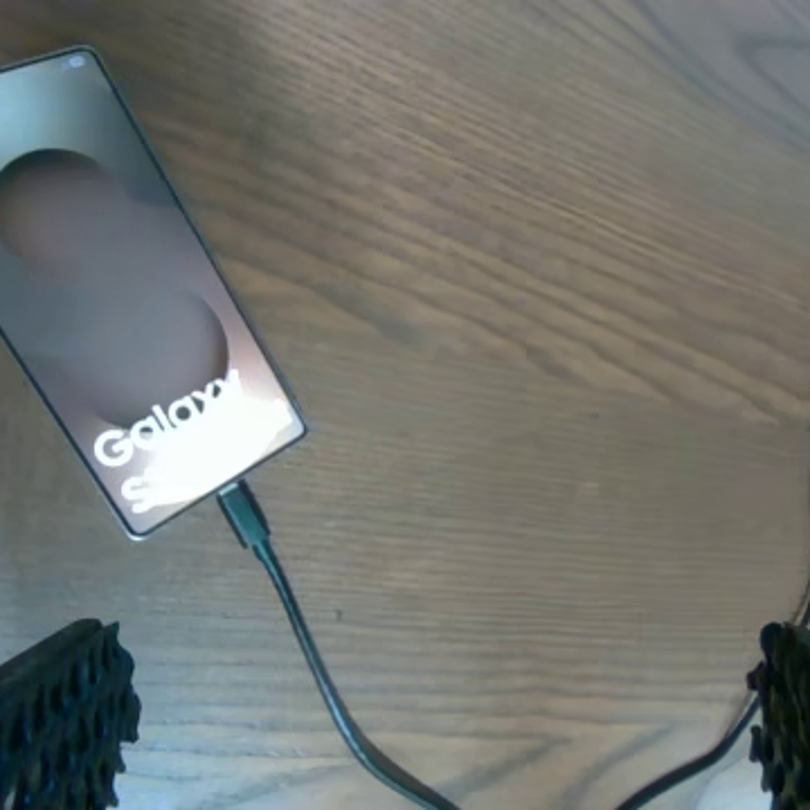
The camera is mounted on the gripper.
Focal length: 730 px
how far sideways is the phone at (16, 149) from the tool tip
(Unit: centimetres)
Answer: Left by 15.1 centimetres.
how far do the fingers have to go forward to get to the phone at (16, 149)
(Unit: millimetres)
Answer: About 188 millimetres.
